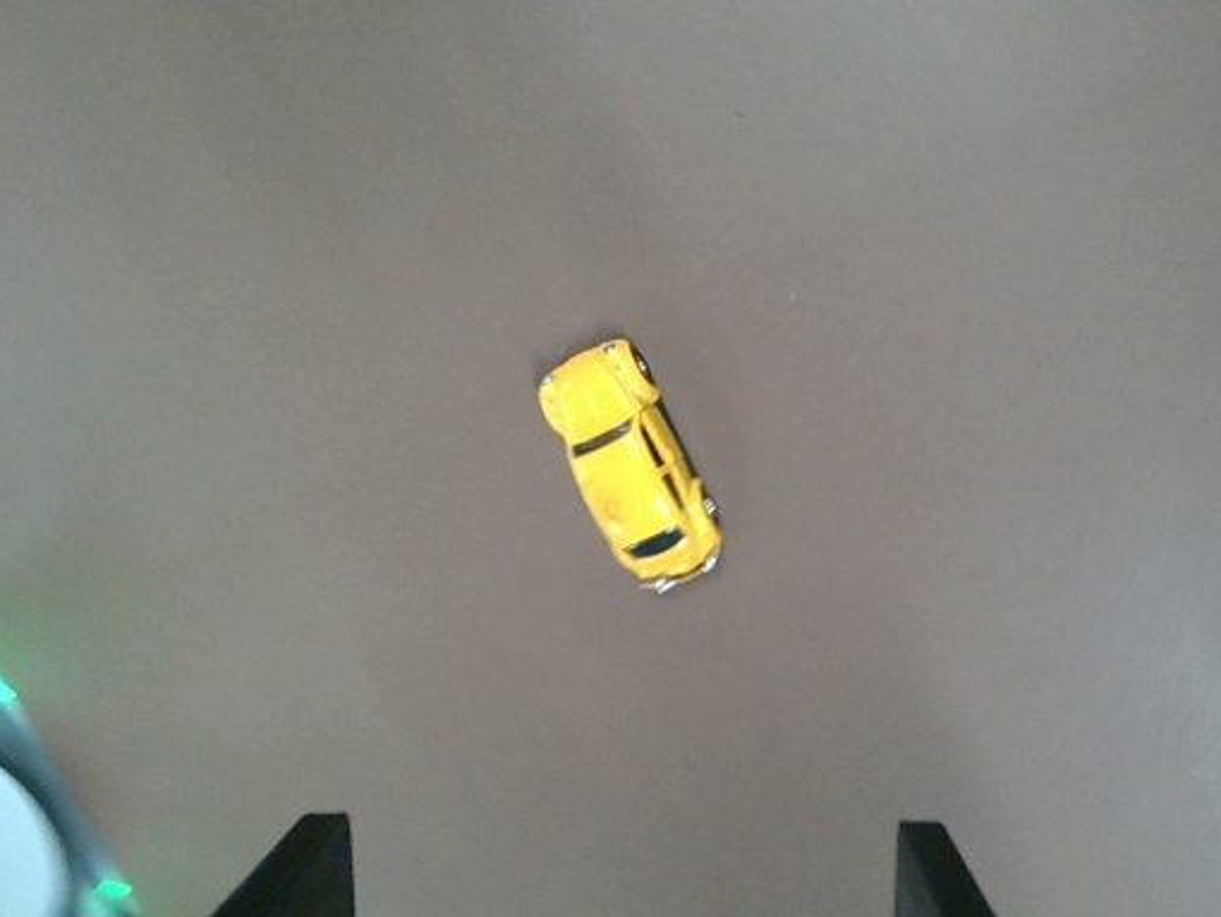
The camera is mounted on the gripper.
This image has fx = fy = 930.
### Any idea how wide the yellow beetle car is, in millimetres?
About 48 millimetres

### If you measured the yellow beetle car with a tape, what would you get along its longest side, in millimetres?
About 108 millimetres

